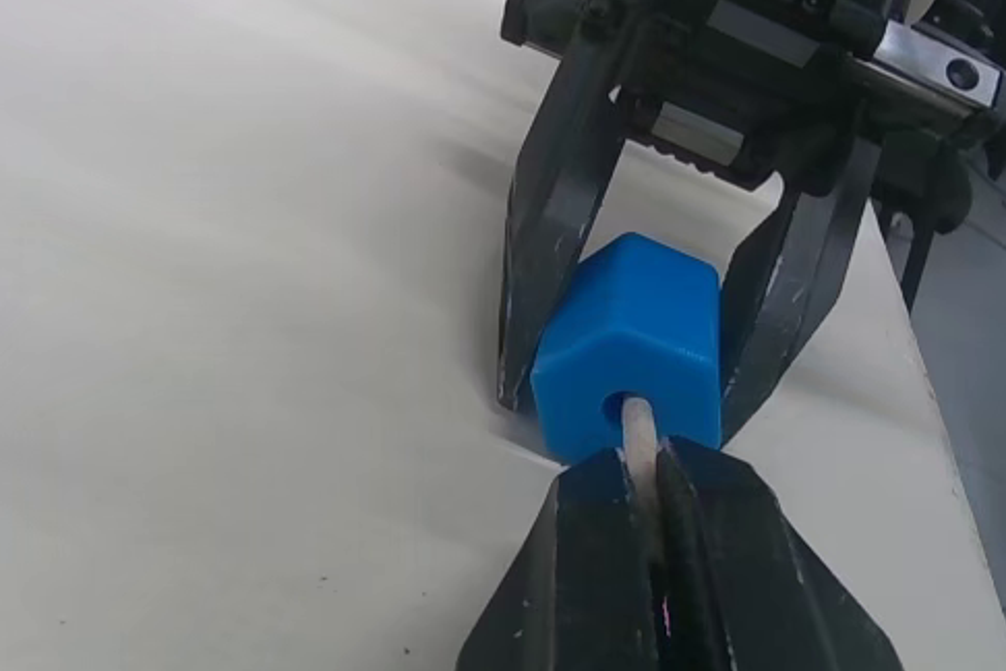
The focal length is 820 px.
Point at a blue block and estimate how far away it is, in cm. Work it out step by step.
Pixel: (634, 330)
Edge pixels: (538, 348), (716, 346)
Size in the image = √((716 - 538)² + (348 - 346)²) = 178 px
True size ≈ 2.8 cm
Distance from the camera = focal length × true size / size in the image = 820 × 2.8 / 178 = 12.9 cm
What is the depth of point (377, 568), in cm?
11.5
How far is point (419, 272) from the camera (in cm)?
16.0
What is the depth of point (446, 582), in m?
0.12
